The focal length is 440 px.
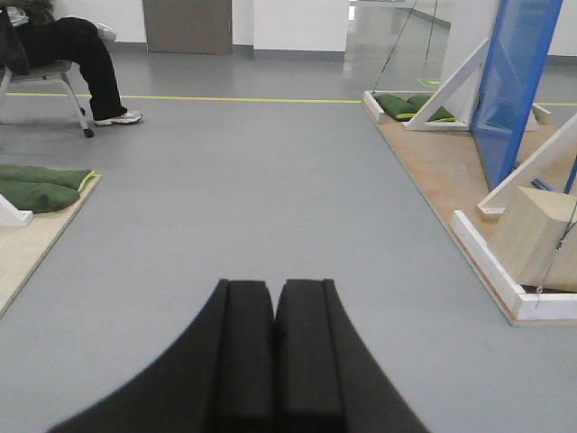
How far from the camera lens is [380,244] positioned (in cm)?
172.3

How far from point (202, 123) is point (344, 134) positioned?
925 mm

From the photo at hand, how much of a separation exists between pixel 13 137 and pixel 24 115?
1.415ft

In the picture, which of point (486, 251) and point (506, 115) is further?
point (506, 115)

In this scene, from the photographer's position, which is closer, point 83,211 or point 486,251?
point 486,251

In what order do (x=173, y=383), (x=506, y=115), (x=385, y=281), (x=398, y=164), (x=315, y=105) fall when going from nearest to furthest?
(x=173, y=383) < (x=385, y=281) < (x=506, y=115) < (x=398, y=164) < (x=315, y=105)

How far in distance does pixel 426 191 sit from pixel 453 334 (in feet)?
3.01

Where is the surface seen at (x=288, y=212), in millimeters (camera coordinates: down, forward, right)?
(66, 1927, 47)

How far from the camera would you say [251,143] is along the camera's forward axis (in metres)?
2.62

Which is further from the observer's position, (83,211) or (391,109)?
(391,109)

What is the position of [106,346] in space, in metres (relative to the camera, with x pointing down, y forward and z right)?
(0.415, 1.247, -0.472)

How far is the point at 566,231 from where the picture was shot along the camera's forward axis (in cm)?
128.7

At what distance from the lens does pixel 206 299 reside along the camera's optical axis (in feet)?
4.53

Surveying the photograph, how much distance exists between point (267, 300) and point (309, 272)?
1.40m

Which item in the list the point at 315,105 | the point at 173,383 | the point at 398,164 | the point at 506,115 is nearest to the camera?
the point at 173,383

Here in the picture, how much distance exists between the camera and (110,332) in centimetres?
129.6

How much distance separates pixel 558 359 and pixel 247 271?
37.87 inches

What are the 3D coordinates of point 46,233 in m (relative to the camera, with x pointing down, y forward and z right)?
(0.137, 1.707, -0.876)

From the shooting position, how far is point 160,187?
2.11 m

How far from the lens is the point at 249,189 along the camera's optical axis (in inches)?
82.76

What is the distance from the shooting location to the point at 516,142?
188.5 cm

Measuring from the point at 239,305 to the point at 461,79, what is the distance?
288.8 centimetres

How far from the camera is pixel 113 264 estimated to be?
5.172 ft
